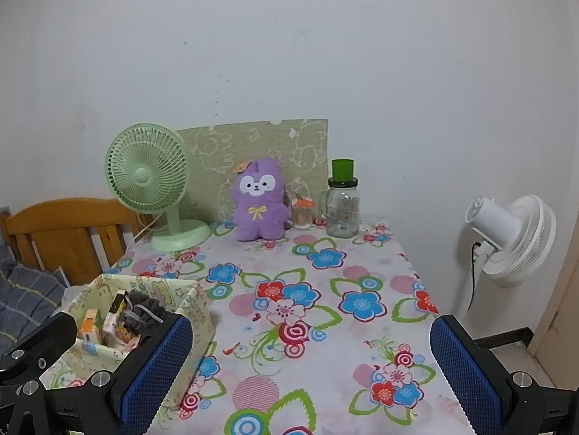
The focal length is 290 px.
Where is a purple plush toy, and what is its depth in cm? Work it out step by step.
Pixel: (261, 212)
Opposite edges: (236, 202), (282, 197)
Size in pixels = sqrt((282 - 236)^2 + (202 - 197)^2) = 46 px
True size ≈ 11.9 cm
Distance from the camera = focal length * true size / size in pixels = 290 * 11.9 / 46 = 75.0 cm
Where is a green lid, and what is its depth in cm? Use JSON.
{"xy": [342, 167], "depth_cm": 65.1}
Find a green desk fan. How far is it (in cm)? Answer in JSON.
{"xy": [147, 159], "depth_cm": 54.0}
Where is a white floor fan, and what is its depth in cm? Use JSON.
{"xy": [520, 233], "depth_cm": 64.4}
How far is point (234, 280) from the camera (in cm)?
55.1
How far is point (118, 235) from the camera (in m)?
0.82
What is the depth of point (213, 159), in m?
0.77
